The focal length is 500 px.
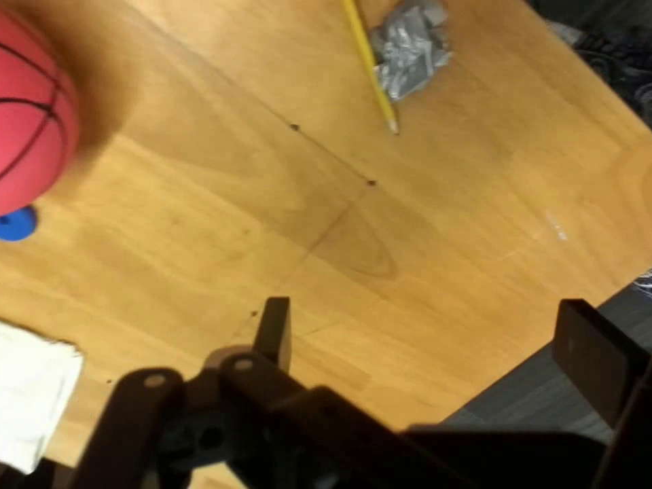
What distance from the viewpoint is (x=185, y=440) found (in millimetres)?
110

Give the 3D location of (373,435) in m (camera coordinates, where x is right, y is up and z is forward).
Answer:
(0.008, -0.033, 0.085)

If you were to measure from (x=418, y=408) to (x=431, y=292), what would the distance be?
146mm

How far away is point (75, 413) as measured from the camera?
494mm

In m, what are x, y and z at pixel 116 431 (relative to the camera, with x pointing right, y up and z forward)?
(-0.038, -0.034, 0.091)

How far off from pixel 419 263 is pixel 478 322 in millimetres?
84

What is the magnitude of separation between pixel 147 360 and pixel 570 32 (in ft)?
3.603

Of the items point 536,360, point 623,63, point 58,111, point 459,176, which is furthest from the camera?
point 536,360

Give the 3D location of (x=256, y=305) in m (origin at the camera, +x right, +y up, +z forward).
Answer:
(-0.059, -0.052, 0.422)

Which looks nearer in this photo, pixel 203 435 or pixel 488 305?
pixel 203 435

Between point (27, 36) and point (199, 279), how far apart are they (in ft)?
0.690

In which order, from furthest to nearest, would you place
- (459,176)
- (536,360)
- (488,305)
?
1. (536,360)
2. (488,305)
3. (459,176)

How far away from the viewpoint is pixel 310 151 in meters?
0.346

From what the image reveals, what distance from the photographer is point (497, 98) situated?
32.4cm

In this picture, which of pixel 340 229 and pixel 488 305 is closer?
pixel 340 229

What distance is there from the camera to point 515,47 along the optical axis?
30.6 centimetres

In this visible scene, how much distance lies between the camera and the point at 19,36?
9.61 inches

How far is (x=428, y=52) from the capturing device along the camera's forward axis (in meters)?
0.283

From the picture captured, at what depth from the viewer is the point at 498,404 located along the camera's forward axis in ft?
5.289

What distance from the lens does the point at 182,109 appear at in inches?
13.02

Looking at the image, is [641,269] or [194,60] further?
[641,269]

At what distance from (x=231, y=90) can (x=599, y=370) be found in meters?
0.268

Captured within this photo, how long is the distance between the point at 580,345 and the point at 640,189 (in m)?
0.272
